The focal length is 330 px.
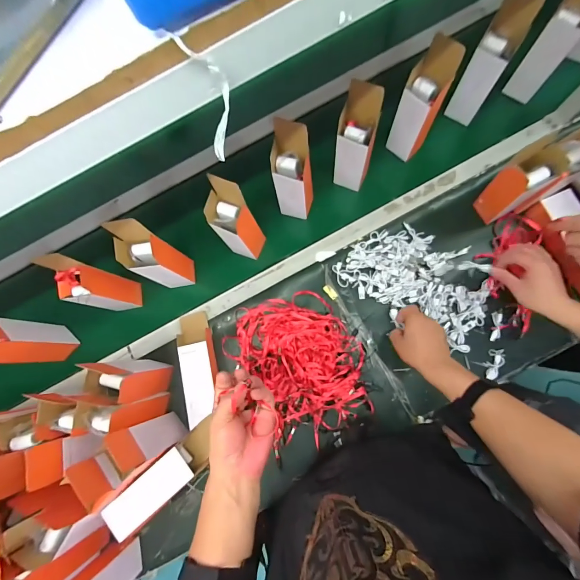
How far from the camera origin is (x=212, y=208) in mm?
601

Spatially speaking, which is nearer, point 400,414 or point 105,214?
point 400,414

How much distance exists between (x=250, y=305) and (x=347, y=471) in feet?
1.383

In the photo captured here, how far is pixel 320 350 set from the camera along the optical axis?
0.686 metres

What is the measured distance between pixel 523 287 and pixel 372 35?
41.96 inches

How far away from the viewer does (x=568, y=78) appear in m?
0.753

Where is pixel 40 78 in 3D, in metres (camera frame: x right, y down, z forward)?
(-0.172, -0.146, 0.231)

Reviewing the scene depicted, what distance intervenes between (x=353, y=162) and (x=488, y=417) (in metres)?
0.515

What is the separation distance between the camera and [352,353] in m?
0.692

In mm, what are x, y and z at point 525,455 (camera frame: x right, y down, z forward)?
(277, 195, 375)

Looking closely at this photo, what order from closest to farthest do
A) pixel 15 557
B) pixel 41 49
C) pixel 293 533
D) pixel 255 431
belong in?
pixel 41 49 < pixel 293 533 < pixel 255 431 < pixel 15 557

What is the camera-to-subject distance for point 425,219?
752 millimetres

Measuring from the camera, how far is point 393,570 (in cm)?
26.0

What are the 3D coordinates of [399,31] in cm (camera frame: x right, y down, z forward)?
(37.1, -87.3, 111.9)

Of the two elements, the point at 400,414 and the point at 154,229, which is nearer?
the point at 400,414

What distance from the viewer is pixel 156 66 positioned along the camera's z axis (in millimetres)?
228

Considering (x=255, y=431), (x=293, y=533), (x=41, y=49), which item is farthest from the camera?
(x=255, y=431)

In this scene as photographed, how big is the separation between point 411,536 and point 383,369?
411 mm

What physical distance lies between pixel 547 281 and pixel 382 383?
34.7cm

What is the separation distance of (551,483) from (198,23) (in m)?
0.535

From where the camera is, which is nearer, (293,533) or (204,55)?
(204,55)

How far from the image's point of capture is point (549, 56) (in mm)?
673

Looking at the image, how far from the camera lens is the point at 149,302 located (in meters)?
0.976
